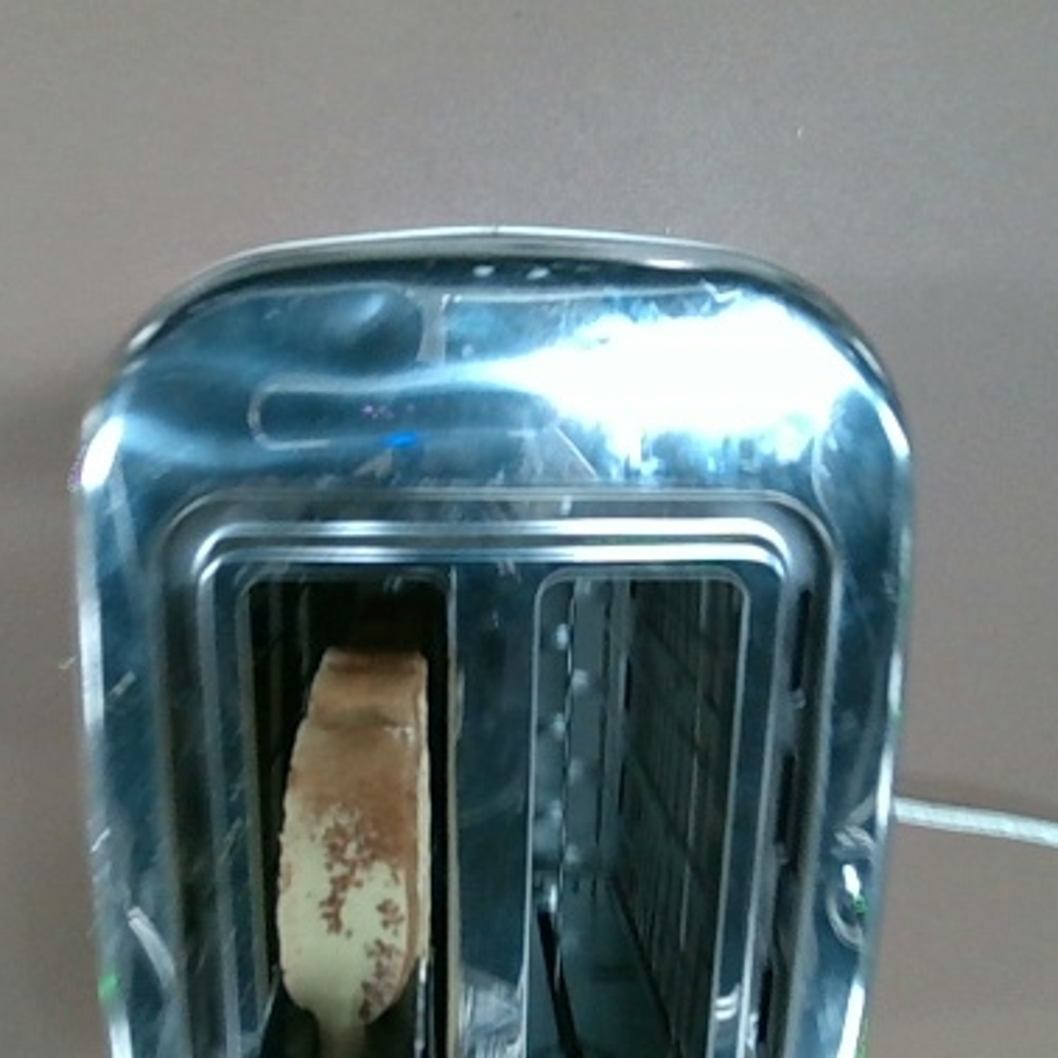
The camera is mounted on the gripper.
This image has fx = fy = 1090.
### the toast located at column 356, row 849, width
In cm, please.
1.9cm or so.

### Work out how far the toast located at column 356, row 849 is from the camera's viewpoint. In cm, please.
Approximately 13.5cm.

